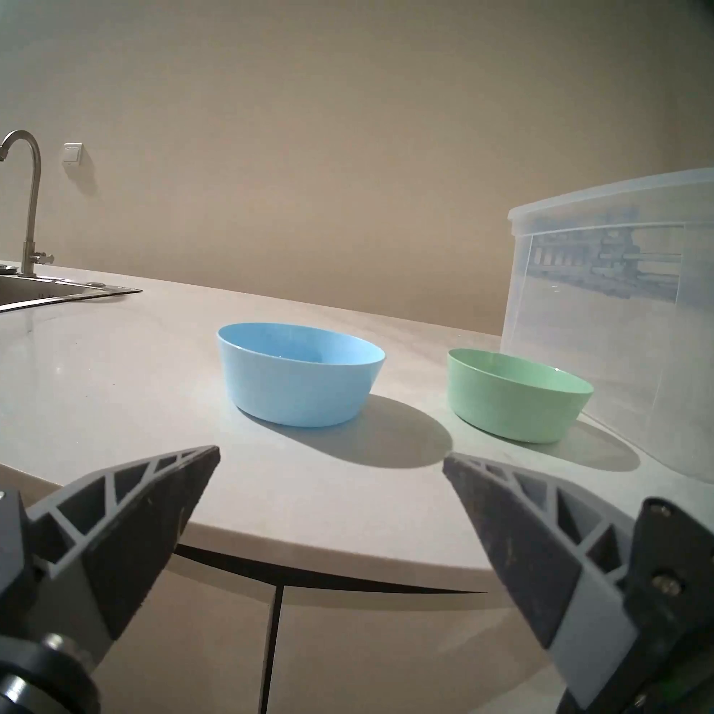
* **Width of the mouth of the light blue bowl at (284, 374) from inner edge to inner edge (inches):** 4.4
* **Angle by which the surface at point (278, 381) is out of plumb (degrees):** 15
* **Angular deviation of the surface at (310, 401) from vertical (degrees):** 13
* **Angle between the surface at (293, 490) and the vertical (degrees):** 90
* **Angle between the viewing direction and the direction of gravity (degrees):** 77
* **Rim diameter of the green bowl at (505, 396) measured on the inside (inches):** 4.4
